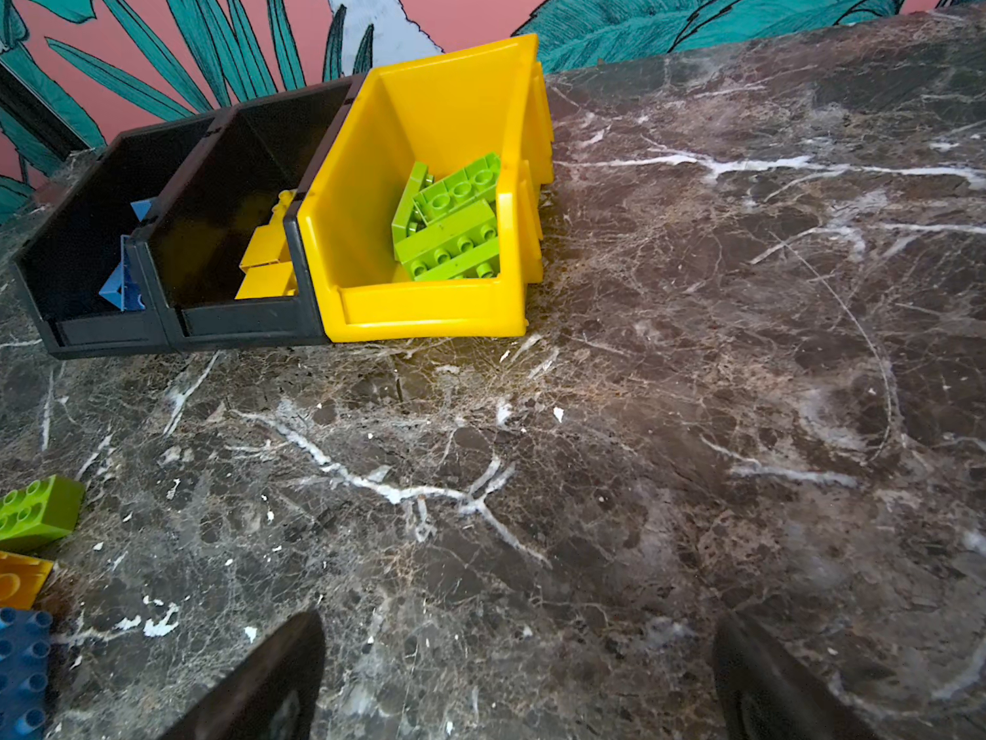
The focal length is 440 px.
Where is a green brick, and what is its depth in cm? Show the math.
Pixel: (20, 512)
Opposite edges: (5, 495), (29, 551)
Size in the image = √((29 − 5)² + (551 − 495)²) = 61 px
Real size ≈ 3.6 cm
Depth = focal length × real size ÷ size in the image = 440 × 3.6 ÷ 61 = 26.0 cm
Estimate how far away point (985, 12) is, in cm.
29.9
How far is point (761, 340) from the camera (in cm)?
22.4
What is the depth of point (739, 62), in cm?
33.8
